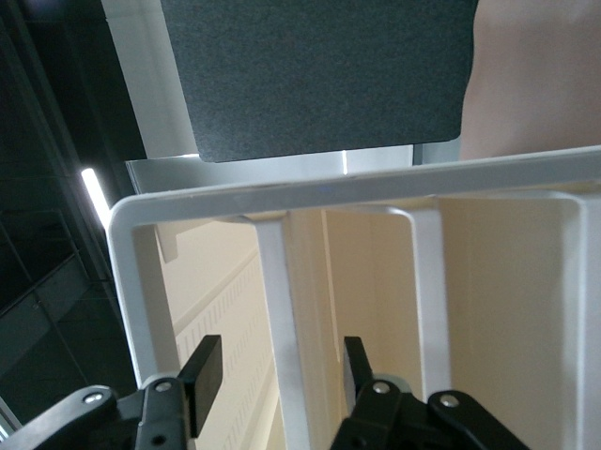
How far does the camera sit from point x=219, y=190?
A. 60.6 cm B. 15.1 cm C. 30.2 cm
B.
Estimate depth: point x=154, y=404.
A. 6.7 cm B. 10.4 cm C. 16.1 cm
B.
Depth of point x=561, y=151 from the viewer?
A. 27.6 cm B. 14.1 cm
B.
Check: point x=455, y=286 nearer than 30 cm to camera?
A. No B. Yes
B.
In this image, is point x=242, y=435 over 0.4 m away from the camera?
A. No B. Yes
A.
